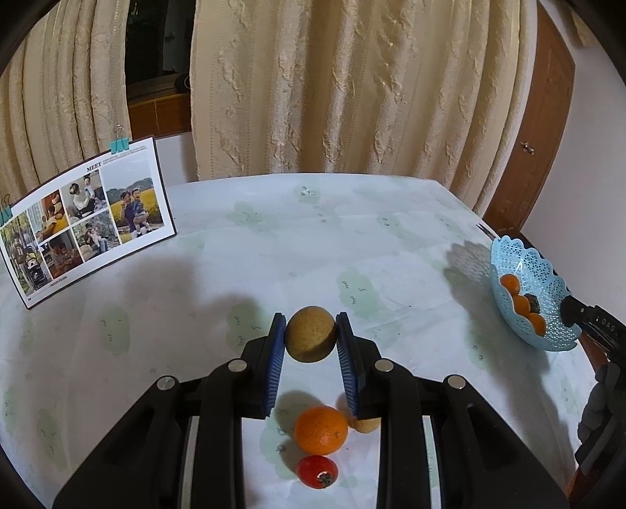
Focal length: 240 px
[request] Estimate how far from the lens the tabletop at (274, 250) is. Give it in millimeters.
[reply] 299 mm.
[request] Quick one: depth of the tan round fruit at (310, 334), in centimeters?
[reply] 11.0 cm.
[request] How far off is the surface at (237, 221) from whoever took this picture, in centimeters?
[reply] 33.4 cm.
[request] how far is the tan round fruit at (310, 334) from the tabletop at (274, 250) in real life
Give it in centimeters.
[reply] 19.9 cm.
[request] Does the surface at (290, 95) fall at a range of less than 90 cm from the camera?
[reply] Yes.
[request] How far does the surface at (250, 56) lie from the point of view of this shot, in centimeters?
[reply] 39.0 cm.
